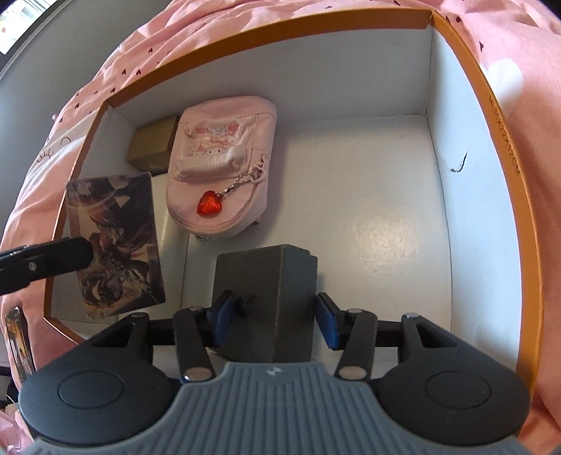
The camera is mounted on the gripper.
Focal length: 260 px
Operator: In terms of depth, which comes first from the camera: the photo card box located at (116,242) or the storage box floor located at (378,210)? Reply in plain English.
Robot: Of the storage box floor located at (378,210) and the photo card box located at (116,242), the one nearer the lens is the photo card box.
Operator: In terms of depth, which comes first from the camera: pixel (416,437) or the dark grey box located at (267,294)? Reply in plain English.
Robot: Of the dark grey box located at (267,294) and pixel (416,437), the one nearer the lens is pixel (416,437).
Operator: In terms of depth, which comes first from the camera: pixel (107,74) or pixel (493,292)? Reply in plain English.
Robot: Of pixel (493,292) and pixel (107,74), the one nearer the lens is pixel (493,292).
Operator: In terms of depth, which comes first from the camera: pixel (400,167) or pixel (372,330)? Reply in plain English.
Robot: Of pixel (372,330) and pixel (400,167), the one nearer the lens is pixel (372,330).
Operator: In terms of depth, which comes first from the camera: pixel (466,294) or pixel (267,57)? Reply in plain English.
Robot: Of pixel (267,57) and pixel (466,294), the one nearer the lens is pixel (466,294).
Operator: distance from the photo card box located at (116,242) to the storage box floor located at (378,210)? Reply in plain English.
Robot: Going straight from the photo card box located at (116,242) to the storage box floor located at (378,210) covers 18.7 centimeters.
